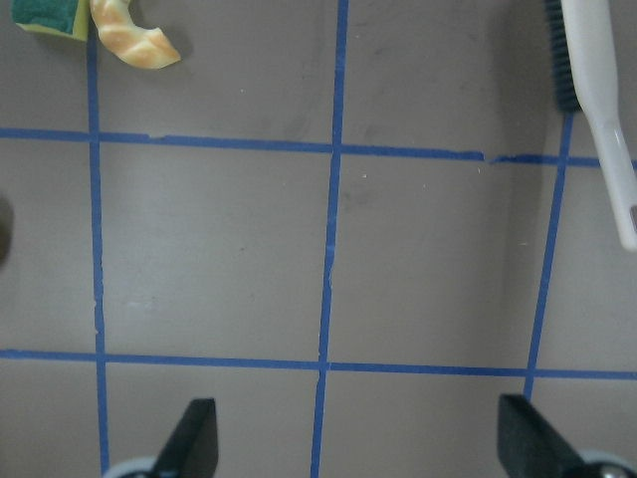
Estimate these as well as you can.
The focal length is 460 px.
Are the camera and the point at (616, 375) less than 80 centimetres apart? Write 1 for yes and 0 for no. 1
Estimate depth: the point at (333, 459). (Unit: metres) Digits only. 0.541
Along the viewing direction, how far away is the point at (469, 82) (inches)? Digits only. 18.2
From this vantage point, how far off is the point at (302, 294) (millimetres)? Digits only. 500
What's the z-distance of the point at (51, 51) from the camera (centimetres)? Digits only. 44.6
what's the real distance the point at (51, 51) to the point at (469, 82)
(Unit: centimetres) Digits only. 41.3
